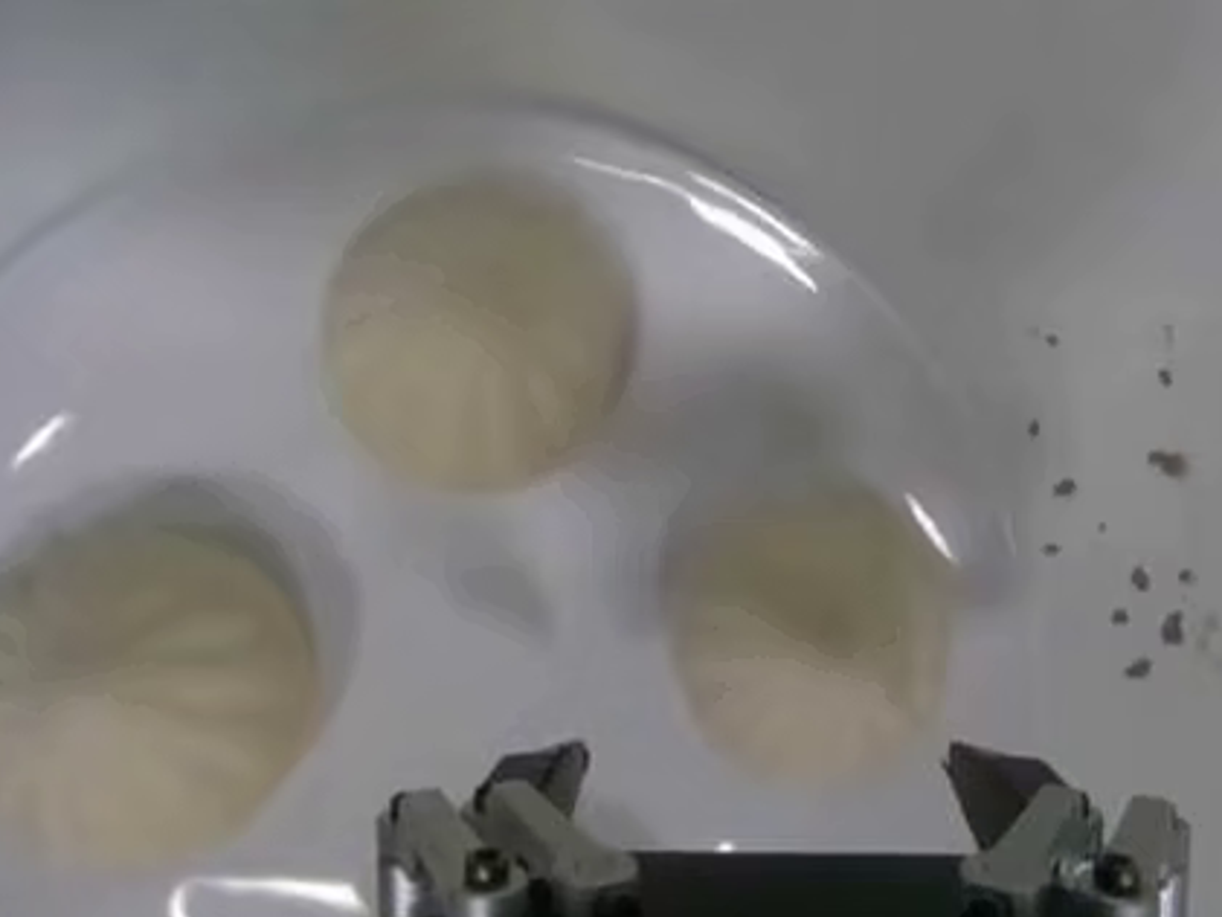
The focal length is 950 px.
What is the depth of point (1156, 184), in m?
0.321
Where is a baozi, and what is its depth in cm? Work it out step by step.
Location: (811, 628)
Opposite edges: (783, 480), (842, 779)
Size in the image = √((842 - 783)² + (779 - 480)²) = 305 px
Physical size ≈ 9.1 cm
Depth = focal length · physical size / size in the image = 950 · 9.1 / 305 = 28.3 cm
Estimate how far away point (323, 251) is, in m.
0.254
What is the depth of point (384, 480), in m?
0.263
